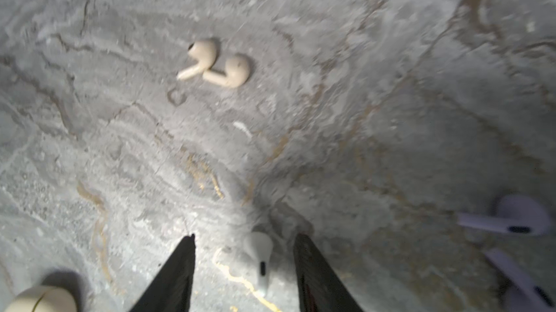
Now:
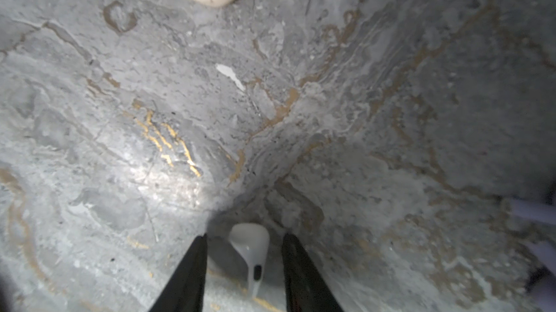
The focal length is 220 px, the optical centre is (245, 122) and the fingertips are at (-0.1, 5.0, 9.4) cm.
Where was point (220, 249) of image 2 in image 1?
[238, 258]
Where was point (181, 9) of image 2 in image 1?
[212, 90]
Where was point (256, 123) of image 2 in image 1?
[260, 159]
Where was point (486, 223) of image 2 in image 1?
[446, 234]
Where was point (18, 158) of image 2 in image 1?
[106, 187]
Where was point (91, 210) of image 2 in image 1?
[148, 225]
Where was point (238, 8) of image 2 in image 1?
[246, 87]
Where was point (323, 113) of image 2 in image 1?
[306, 150]
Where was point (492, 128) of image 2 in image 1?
[432, 157]
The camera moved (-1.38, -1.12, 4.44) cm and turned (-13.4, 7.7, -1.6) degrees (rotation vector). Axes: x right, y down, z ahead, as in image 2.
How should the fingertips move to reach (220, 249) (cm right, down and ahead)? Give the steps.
Same point in image 1: (238, 258)
Lens distortion: small
With the camera's turn undone = (238, 258) rotated by (13.4, -7.7, 1.6) degrees = (207, 195)
Shift in y = 195 - 249 = -54 px
Pixels from centre = 195 - 122 = 73 px
Depth = (focal length * move down - pixels from centre * move ahead) / shift = (220 * (-1.12) - 73 * 4.44) / (-54) = (-246.4 - 324.12) / (-54) = -570.52 / (-54) = 10.6 cm
Right of the camera: about -1.2 cm
Down from the camera: about 5.7 cm
From the fingertips = (right, down, depth) - fingertips = (-1.2, 5.7, 10.6) - (-0.1, 5.0, 9.4) = (-1.1, 0.7, 1.2) cm
Between the fingers? maybe
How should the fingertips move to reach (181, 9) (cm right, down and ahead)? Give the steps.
Same point in image 1: (212, 90)
Lens distortion: small, but non-square pixels can throw off triangulation
Depth: about 8.8 cm
Right of the camera: about -2.6 cm
Down from the camera: about -4.3 cm
From the fingertips = (right, down, depth) - fingertips = (-2.6, -4.3, 8.8) - (-0.1, 5.0, 9.4) = (-2.5, -9.3, -0.6) cm
Between the fingers? no
